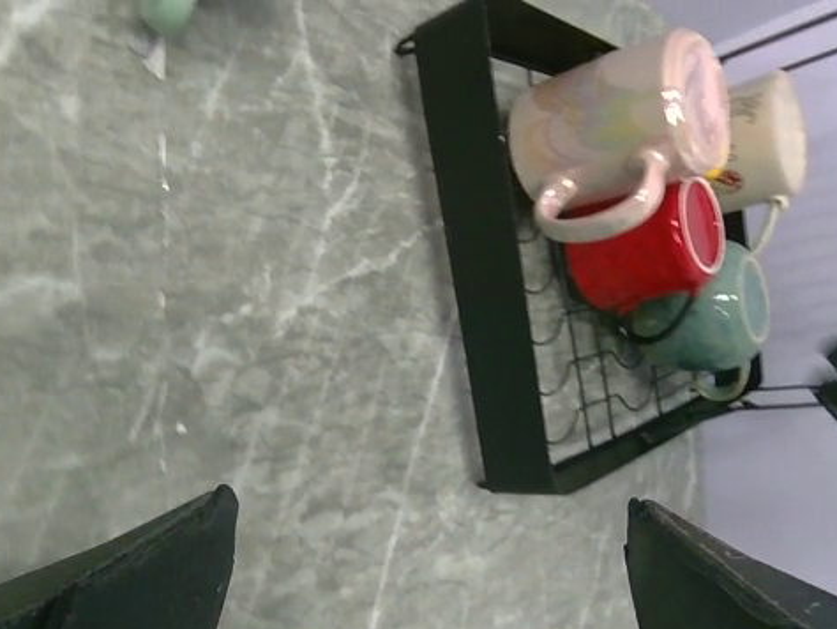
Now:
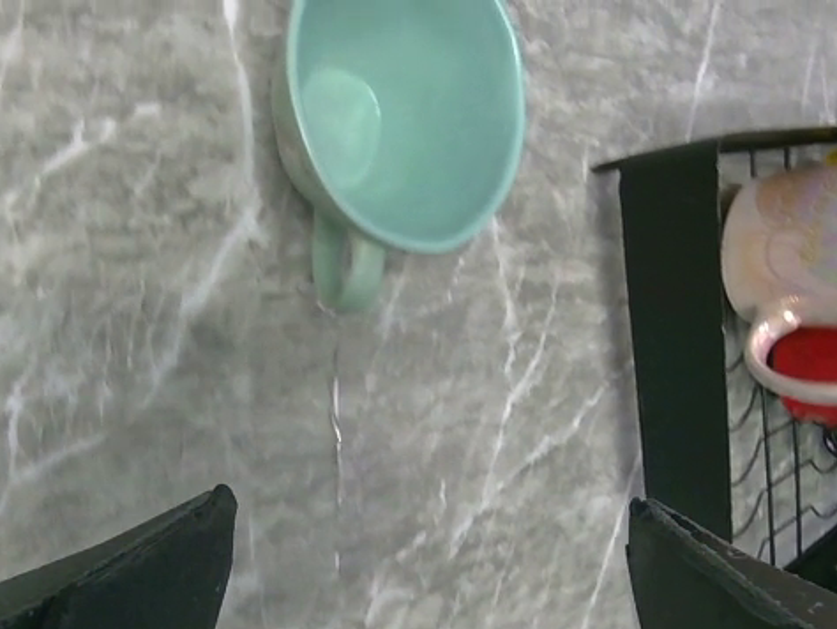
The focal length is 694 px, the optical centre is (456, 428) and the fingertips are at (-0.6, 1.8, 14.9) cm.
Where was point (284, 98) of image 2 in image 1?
out of view
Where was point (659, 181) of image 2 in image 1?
[445, 44]
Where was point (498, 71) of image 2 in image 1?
out of view
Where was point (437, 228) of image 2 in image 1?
out of view
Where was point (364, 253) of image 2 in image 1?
out of view
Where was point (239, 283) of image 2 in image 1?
[69, 18]
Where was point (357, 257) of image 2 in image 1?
out of view
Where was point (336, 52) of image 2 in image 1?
out of view
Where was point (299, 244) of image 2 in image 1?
[127, 8]
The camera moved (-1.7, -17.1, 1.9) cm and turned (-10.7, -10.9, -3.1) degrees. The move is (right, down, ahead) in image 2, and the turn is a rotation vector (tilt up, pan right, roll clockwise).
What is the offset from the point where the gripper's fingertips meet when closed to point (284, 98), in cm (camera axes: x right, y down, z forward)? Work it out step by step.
Same point in image 1: out of view, so can't triangulate
Depth by eye ≈ 19.9 cm
Right of the camera ≈ -5.0 cm
Down from the camera ≈ -9.6 cm
From the fingertips = (right, down, depth) − fingertips = (-5.0, -9.6, 19.9) − (-0.6, 1.8, 14.9) = (-4.4, -11.4, 5.0) cm
Would the fingertips close on that exact spot? no
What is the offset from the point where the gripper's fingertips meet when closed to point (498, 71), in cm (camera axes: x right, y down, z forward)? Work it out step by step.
Same point in image 1: out of view, so can't triangulate
Depth by eye ≈ 23.3 cm
Right of the camera = (x − centre x) × depth / focal length = (498 − 456) × 23.3 / 694 = 1.4 cm
Down from the camera = (y − centre y) × depth / focal length = (71 − 428) × 23.3 / 694 = -12.0 cm
From the fingertips = (right, down, depth) − fingertips = (1.4, -12.0, 23.3) − (-0.6, 1.8, 14.9) = (2.0, -13.8, 8.4) cm
Would the fingertips close on that exact spot? no
